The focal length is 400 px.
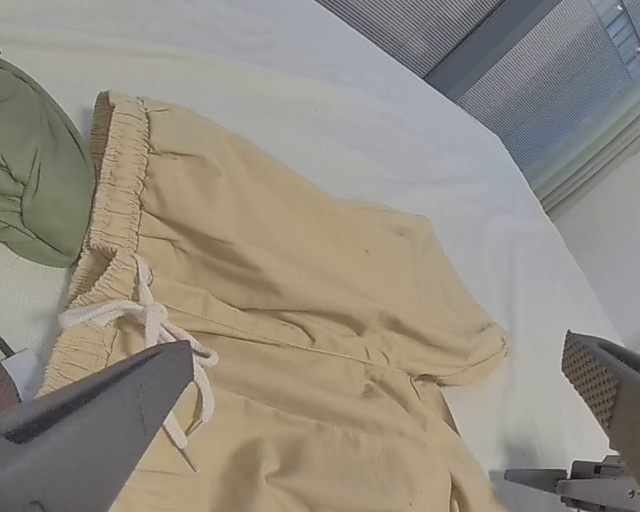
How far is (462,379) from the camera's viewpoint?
0.41 meters

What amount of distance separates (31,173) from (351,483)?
26.8 cm

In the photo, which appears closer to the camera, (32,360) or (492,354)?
(32,360)

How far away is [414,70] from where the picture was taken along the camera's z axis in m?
1.38

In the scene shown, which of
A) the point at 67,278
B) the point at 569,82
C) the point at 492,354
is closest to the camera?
the point at 67,278

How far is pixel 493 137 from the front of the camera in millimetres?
1439

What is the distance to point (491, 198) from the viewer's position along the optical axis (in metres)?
0.90

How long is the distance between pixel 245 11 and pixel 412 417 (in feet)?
2.07

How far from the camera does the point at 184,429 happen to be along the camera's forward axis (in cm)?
22.7

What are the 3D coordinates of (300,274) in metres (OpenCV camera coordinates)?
(-0.013, 0.013, 0.286)

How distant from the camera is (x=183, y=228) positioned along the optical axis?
24.8cm

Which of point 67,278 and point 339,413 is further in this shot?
point 339,413

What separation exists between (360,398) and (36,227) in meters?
0.24

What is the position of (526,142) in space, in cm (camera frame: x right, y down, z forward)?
(97.3, -50.2, 166.2)

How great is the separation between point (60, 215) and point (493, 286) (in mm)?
594

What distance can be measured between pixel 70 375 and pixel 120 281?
0.184 feet

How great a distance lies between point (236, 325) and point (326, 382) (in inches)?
3.31

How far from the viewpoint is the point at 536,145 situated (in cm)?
169.4

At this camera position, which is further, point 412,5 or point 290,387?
point 412,5

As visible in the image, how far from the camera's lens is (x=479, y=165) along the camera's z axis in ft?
3.30

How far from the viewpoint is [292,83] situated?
21.45 inches

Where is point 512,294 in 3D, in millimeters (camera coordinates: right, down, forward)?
(324, 78, 646)

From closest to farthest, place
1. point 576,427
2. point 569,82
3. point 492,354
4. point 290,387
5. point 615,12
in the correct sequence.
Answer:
1. point 290,387
2. point 492,354
3. point 576,427
4. point 615,12
5. point 569,82
